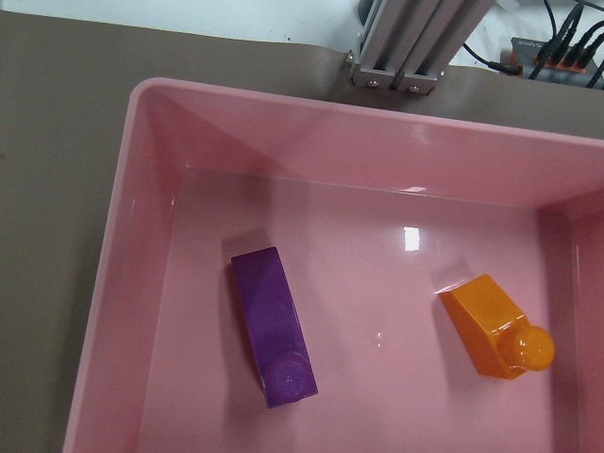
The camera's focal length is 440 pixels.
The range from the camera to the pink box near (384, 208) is 13.1 in.
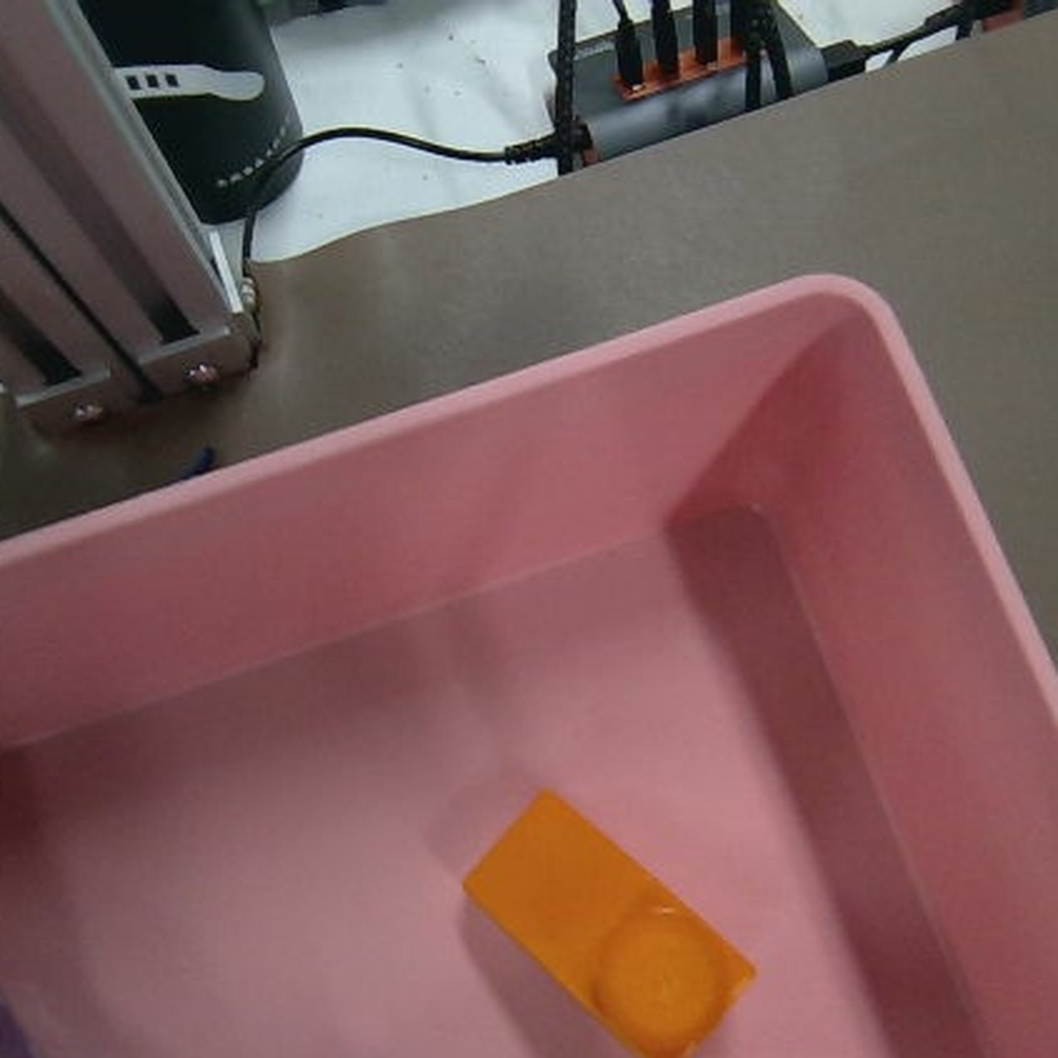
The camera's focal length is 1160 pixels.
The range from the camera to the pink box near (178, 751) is 12.1 in.
